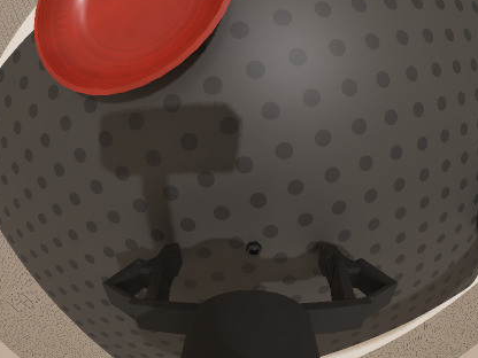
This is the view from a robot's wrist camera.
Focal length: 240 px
- In the end effector frame, what up/down move lines me up with the bowl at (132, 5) in millimetres?
- Up 168 millimetres.
- Camera-to-nut range in millimetres?
- 170 millimetres.
- Would you say the end effector should go up or down, in its camera view, to point directly at the surface at (410, 316)?
- Down.
- What planar move lines the claw up with the surface at (430, 287), no forward motion in millimetres?
- Right 205 millimetres / down 70 millimetres.
- How far does the camera sit from the surface at (430, 287) in millimetres?
- 211 millimetres.
- For the fingertips to meet the surface at (374, 235), what sideways, vertical and forward/back shift is required in millimetres?
- Right 97 millimetres / up 10 millimetres / forward 6 millimetres.
- In the direction the gripper is pointing, how far off is the surface at (410, 316) in millimetres?
- 16 millimetres.
- In the tool frame, what's the up-or-down component of the offset to the nut from the tool axis in millimetres?
- Up 2 millimetres.
